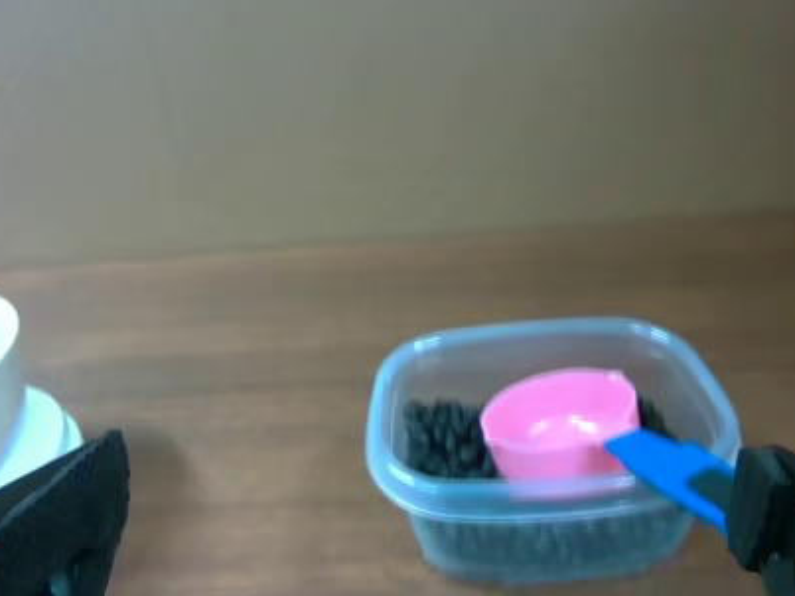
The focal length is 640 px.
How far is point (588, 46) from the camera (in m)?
0.571
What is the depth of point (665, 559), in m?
0.289
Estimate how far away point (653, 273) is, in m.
0.541
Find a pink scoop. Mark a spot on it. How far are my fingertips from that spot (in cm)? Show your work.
Where the fingertips would meet: pixel (437, 474), depth: about 9.5 cm
Pink scoop: pixel (553, 417), depth: about 32.9 cm
Forward = object depth - fingertip depth = 32.9 - 9.5 = 23.4 cm
Right of the fingertips: about 5.9 cm
Down from the fingertips: about 5.7 cm
Distance = sqrt(forward^2 + right^2 + down^2) = sqrt(23.4^2 + 5.9^2 + 5.7^2) = 24.8 cm
